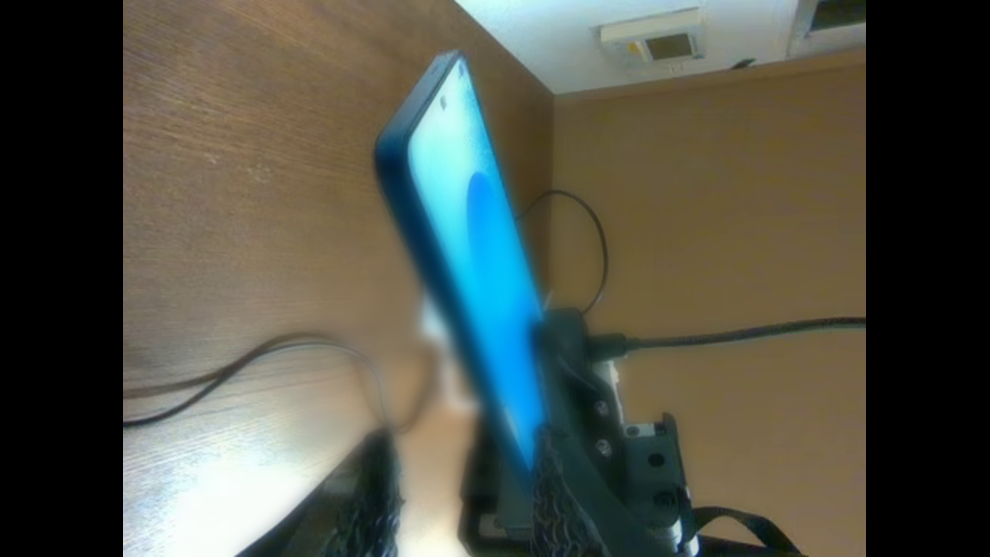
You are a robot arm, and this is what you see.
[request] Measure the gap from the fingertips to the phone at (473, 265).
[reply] 5.1 cm
